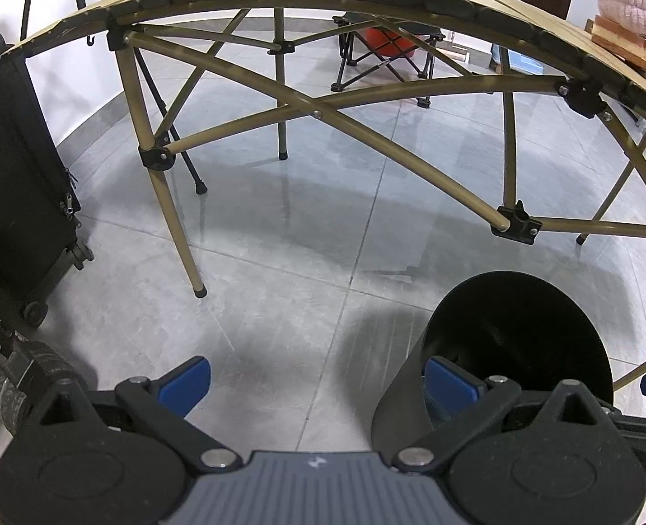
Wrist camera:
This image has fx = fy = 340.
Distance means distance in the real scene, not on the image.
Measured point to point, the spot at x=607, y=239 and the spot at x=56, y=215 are 1365mm apart.
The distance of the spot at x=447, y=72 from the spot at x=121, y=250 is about 1492mm.
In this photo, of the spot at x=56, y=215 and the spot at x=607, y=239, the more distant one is the spot at x=607, y=239.
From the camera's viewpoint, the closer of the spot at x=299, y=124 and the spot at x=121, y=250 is the spot at x=121, y=250.
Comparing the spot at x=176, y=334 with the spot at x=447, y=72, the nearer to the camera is the spot at x=176, y=334.
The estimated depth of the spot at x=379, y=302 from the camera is 587mm.
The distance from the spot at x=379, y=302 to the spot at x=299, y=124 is 607mm.
